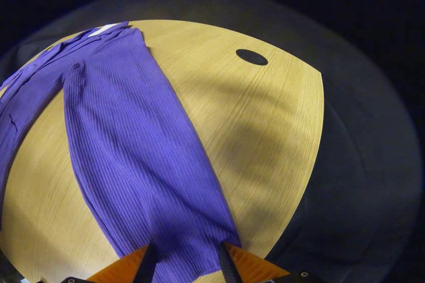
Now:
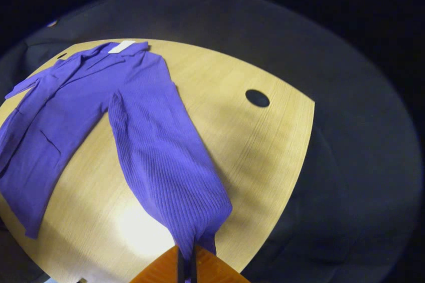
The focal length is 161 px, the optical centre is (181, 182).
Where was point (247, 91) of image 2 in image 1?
[238, 50]
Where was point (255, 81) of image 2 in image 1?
[247, 44]
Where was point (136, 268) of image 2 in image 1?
[88, 276]
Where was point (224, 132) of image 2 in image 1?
[207, 85]
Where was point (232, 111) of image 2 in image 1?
[218, 65]
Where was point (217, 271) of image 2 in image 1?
on the gripper
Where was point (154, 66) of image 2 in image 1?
[128, 36]
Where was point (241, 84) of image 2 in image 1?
[230, 45]
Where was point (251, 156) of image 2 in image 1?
[249, 115]
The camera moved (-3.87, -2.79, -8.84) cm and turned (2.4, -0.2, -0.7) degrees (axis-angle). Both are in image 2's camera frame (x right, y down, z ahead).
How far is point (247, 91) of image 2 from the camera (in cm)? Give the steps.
Match in image 1: (238, 50)
Lens distortion: too large to triangulate
Estimated depth ≈ 26.5 cm
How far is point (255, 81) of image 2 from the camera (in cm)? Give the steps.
Match in image 1: (247, 44)
Lens distortion: too large to triangulate
Estimated depth ≈ 27.1 cm
